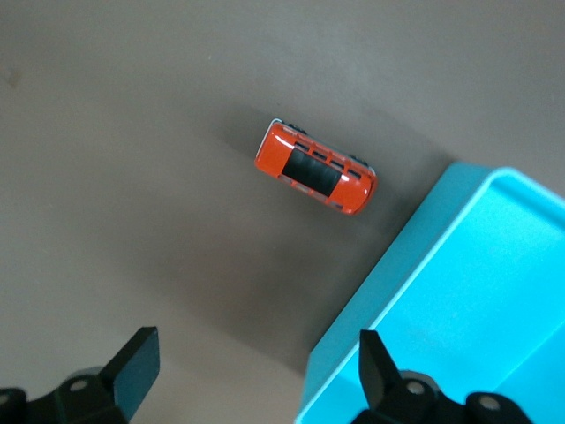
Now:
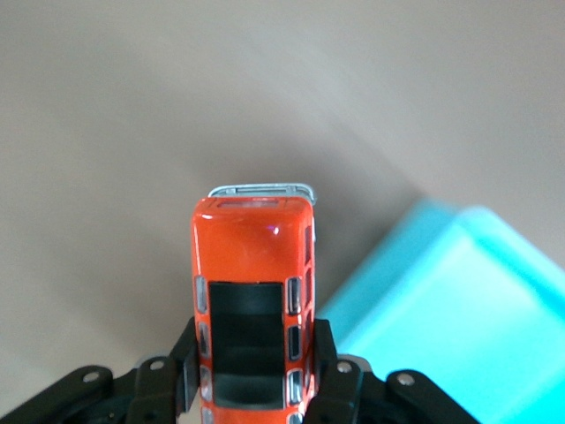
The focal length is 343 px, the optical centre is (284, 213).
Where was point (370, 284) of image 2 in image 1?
[414, 242]
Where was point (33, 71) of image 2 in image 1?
[110, 101]
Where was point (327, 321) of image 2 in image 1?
on the gripper
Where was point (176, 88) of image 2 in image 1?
[227, 98]
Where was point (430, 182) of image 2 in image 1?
[457, 147]
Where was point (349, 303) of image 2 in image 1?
[397, 259]
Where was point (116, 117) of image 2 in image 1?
[181, 129]
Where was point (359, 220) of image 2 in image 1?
[397, 188]
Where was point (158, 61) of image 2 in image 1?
[210, 77]
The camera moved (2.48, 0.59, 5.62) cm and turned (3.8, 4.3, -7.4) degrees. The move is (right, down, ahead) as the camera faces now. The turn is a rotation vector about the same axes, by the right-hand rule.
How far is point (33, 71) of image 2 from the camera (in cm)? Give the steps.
In image 1: (110, 101)
Lens distortion: small
With the camera's turn undone = (110, 101) rotated by (-3.8, -4.3, 7.4) degrees = (96, 98)
Disparity in x = 96 - 33 = 63 px
Pixels from centre = 96 - 284 = -188 px
Depth = (focal length × move right - pixels from centre × move ahead) / disparity = (343 × 2.48 - (-188) × 5.62) / 63 = (850.64 - (-1056.56)) / 63 = 1907.2 / 63 = 30.3 cm
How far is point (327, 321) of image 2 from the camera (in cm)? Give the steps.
In image 1: it moves with the camera, so can't triangulate
Depth by eye ≈ 15.1 cm
